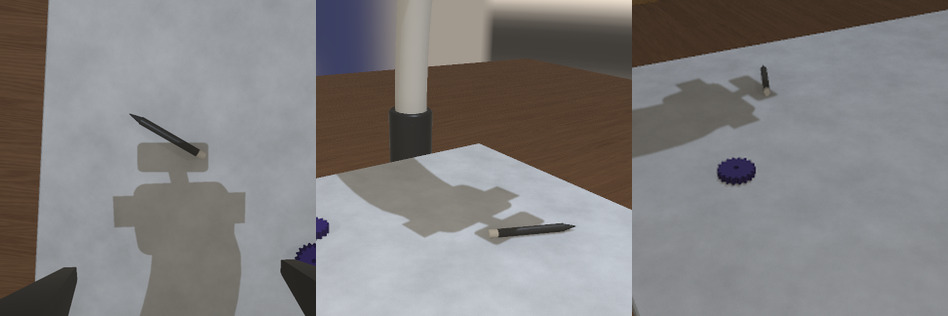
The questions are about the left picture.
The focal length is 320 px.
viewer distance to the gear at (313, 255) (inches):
16.8
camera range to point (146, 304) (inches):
17.3
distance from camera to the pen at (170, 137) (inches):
15.6
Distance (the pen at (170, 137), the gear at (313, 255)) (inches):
9.7
